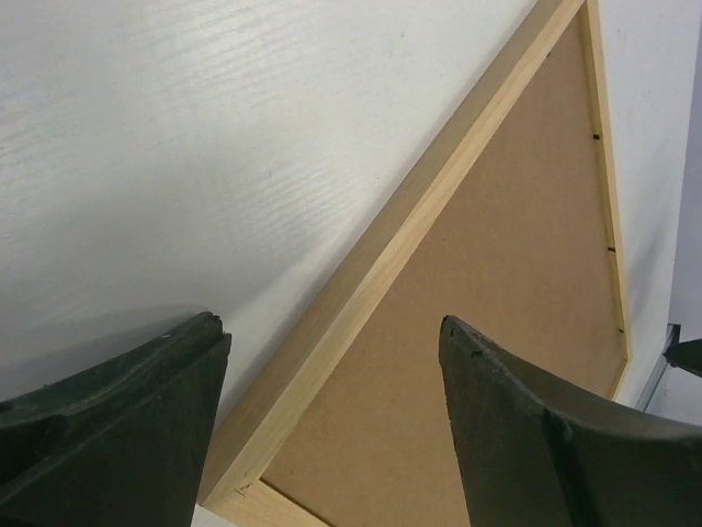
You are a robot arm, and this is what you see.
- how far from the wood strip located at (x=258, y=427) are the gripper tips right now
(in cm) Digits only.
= 4
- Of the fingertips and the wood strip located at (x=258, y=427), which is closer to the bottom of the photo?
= the wood strip located at (x=258, y=427)
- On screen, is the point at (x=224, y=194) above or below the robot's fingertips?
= above
